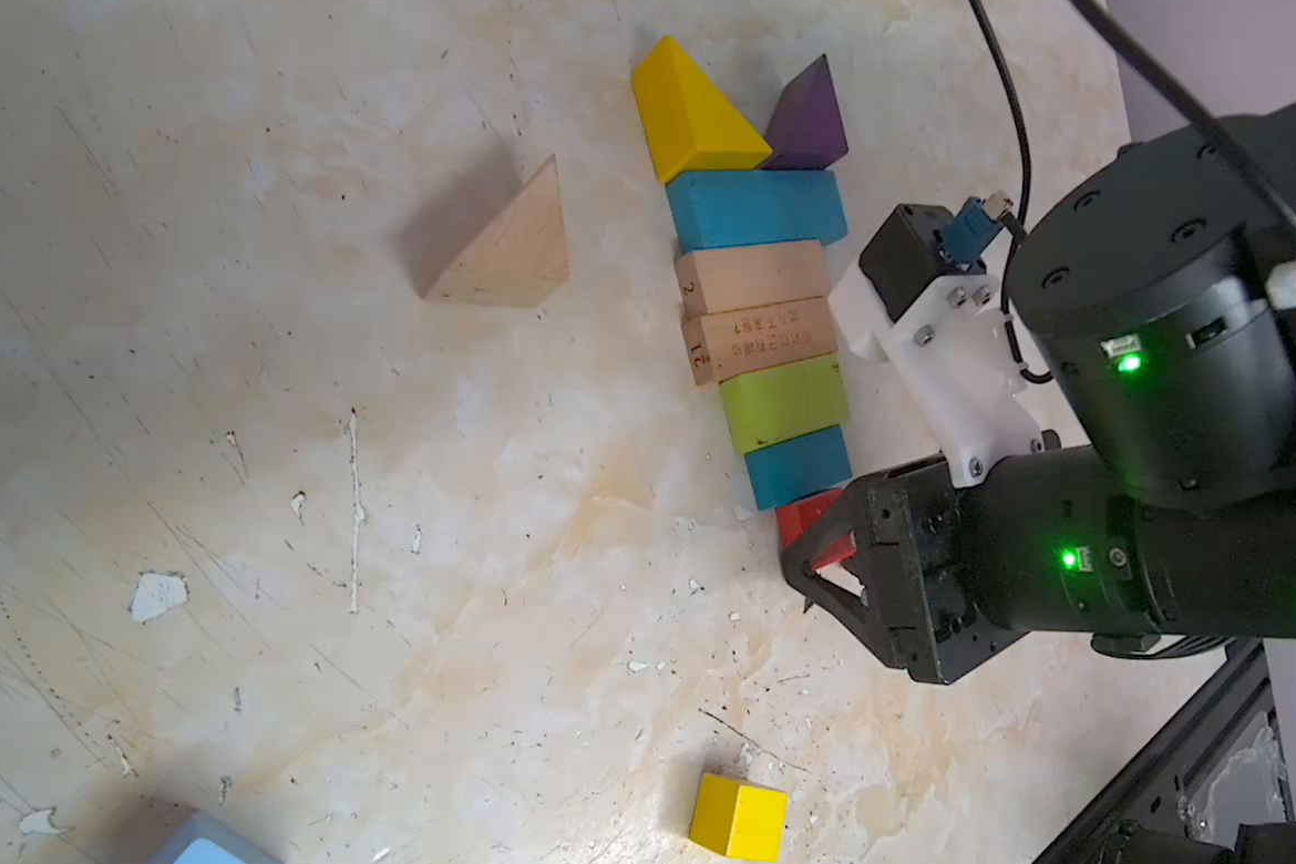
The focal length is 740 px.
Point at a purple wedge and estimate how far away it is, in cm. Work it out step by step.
Pixel: (810, 116)
Endpoints: (804, 69), (804, 170)
Size in pixels = 170 − 69 = 101 px
True size ≈ 4.2 cm
Depth = focal length × true size / size in pixels = 740 × 4.2 / 101 = 30.8 cm
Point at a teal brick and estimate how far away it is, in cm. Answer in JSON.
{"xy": [754, 208], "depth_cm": 31.7}
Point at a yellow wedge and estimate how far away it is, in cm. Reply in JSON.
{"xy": [691, 116], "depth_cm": 28.3}
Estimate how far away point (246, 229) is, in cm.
21.5
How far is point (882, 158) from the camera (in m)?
0.398
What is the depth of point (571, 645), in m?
0.268
